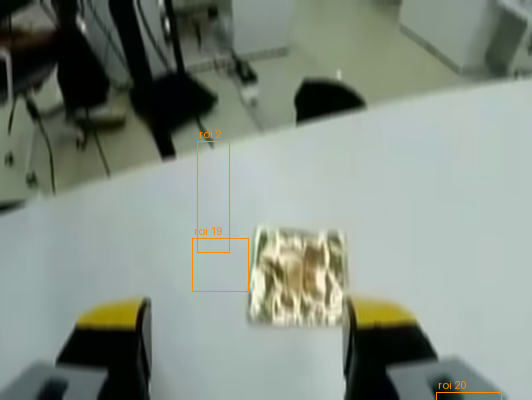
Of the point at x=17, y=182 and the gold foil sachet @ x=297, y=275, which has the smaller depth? gold foil sachet @ x=297, y=275
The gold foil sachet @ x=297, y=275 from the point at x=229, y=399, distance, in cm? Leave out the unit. 8.9
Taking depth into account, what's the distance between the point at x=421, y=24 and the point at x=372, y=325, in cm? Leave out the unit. 270.7
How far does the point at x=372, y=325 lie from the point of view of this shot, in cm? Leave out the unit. 9.1
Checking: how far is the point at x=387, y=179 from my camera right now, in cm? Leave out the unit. 22.6
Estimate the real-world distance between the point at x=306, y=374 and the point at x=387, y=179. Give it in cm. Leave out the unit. 16.2
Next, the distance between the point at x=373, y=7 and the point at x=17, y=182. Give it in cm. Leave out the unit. 345.5
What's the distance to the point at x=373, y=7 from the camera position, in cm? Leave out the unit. 244.6
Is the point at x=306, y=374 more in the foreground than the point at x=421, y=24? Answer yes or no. yes
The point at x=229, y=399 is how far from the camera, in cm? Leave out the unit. 13.6
